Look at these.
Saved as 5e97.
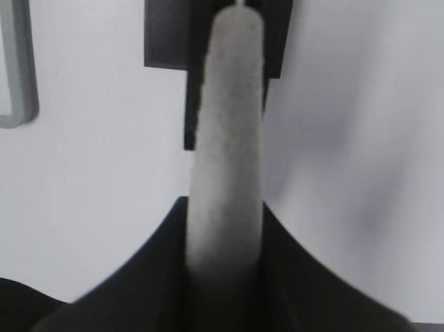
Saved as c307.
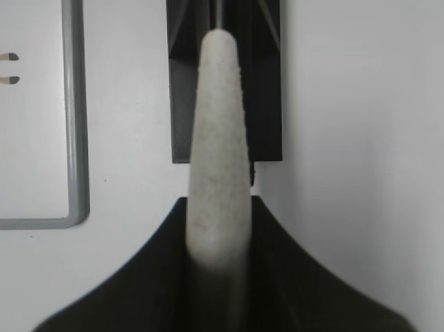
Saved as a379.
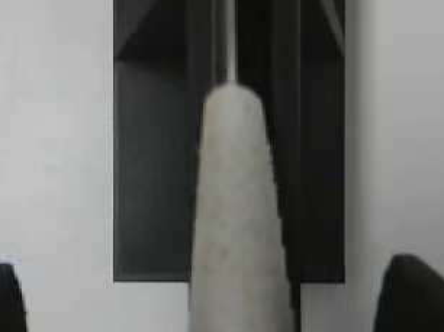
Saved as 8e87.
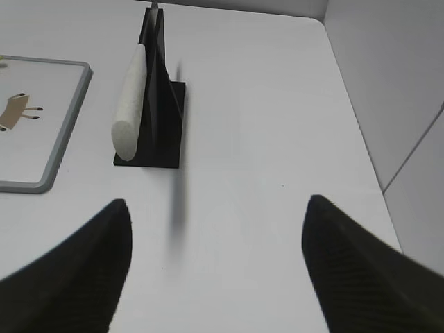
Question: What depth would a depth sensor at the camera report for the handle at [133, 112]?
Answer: 10.5 inches

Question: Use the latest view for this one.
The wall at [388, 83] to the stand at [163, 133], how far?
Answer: 11.4 inches

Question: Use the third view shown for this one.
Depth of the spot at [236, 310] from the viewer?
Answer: 4.0 inches

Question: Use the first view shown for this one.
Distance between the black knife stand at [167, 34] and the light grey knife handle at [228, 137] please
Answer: 4.5 inches

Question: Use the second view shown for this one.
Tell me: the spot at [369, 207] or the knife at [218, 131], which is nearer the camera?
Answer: The knife at [218, 131]

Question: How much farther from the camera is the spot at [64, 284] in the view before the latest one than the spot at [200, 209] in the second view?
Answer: 6.0 inches

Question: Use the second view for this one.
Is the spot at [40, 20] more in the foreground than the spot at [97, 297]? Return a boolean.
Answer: False

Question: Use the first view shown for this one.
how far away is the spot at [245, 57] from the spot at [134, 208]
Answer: 6.5 inches

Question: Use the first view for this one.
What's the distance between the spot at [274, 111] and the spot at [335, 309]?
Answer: 6.1 inches

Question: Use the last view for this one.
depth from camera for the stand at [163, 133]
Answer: 17.3 inches

